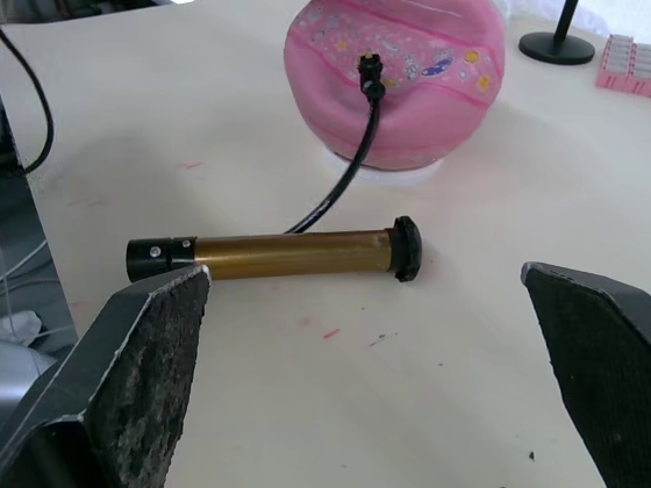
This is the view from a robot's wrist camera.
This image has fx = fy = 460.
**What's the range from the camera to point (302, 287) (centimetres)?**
30.7 centimetres

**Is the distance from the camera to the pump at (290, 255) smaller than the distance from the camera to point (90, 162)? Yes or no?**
yes

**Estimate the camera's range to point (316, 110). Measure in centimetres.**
35.1 centimetres

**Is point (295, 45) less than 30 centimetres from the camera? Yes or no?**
no

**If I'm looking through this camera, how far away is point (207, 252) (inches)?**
11.4 inches

